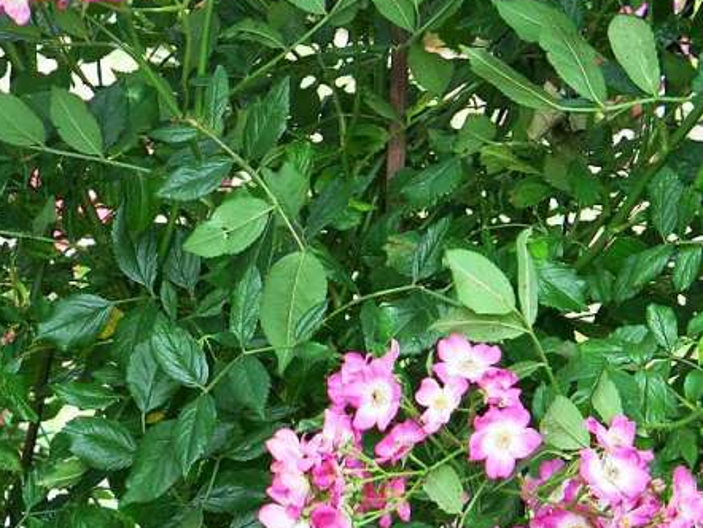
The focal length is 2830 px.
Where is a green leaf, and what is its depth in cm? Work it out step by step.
Position in the image: (290, 299)
Endpoints: (280, 366), (306, 252)
Size in the image = √((306 − 280)² + (366 − 252)²) = 117 px
Real size ≈ 6.4 cm
Distance = focal length × real size ÷ size in the image = 2830 × 6.4 ÷ 117 = 154.8 cm
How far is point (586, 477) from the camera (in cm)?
143.4
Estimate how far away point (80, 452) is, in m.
1.596
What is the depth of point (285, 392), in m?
1.649
